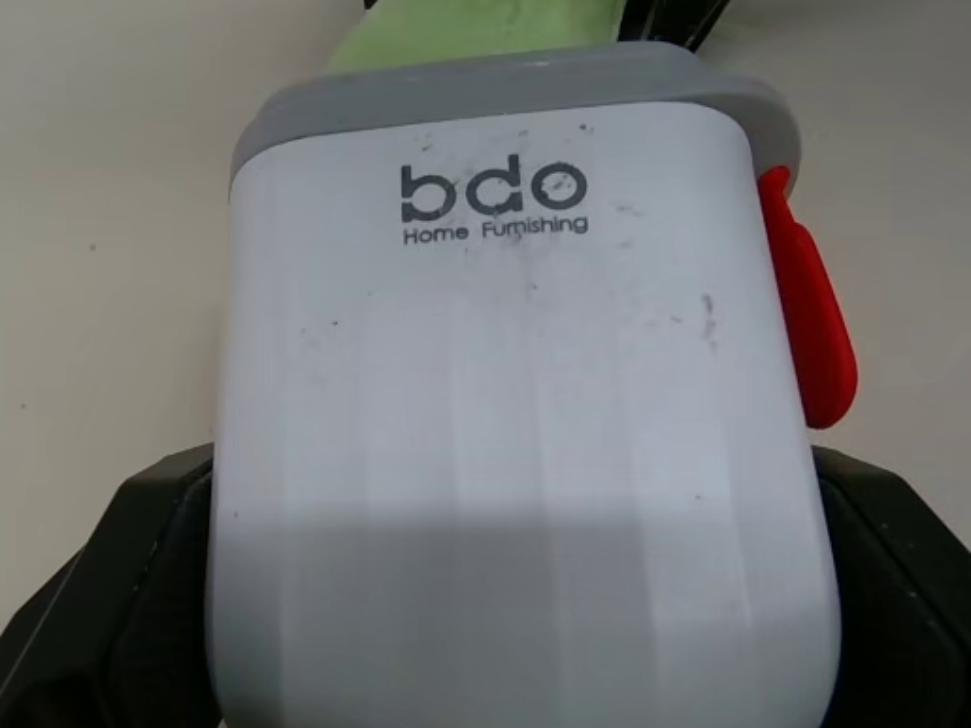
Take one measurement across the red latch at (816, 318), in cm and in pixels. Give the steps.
Actual span ≈ 3.3 cm
Edge pixels: (784, 167), (838, 422)
Span in the image = √((838 − 784)² + (422 − 167)²) = 261 px
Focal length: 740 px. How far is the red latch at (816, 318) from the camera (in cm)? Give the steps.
Depth = focal length × actual span ÷ span in the image = 740 × 3.3 ÷ 261 = 9.4 cm
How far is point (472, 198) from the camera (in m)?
0.08
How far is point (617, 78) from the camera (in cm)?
8.2
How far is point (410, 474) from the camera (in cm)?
6.7
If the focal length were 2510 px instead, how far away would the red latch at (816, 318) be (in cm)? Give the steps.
Depth = focal length × actual span ÷ span in the image = 2510 × 3.3 ÷ 261 = 31.7 cm
